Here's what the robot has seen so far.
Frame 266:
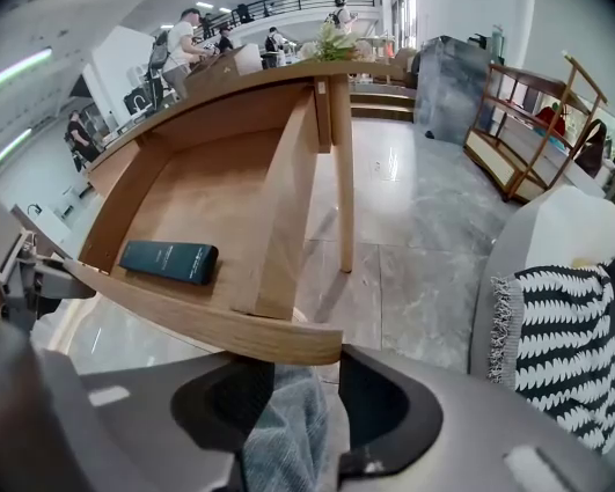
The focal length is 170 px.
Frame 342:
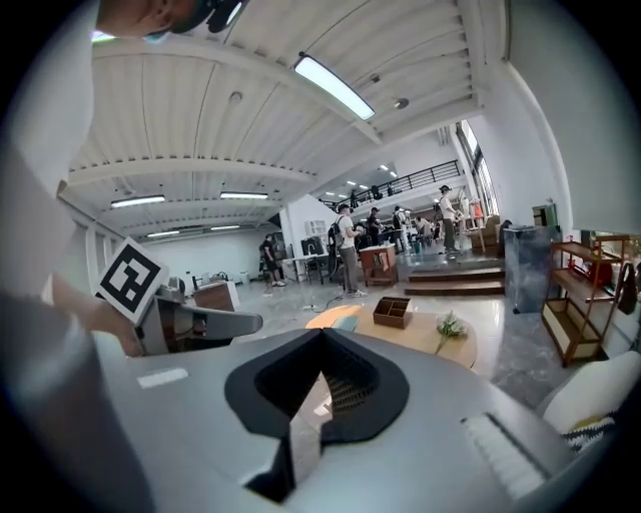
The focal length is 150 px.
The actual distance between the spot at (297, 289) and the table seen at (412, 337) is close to 336 centimetres.
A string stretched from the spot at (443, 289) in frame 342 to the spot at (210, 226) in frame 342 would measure 624 centimetres.
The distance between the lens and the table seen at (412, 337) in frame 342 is 63 centimetres.
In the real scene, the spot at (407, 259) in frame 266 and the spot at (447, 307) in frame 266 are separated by 18 centimetres, point to point.
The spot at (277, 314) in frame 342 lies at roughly 239 centimetres from the camera.
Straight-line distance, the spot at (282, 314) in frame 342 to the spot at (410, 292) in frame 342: 203 centimetres.
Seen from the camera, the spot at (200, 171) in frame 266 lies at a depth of 25 centimetres.
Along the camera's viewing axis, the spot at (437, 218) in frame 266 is 57 centimetres out.
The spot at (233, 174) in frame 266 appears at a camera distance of 23 centimetres.
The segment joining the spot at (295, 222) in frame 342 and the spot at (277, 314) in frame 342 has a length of 319 centimetres.
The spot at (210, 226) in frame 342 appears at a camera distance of 441 centimetres.
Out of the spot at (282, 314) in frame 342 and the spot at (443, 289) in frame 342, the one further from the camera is the spot at (282, 314) in frame 342.
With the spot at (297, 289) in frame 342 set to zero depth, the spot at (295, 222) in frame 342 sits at 106 centimetres.
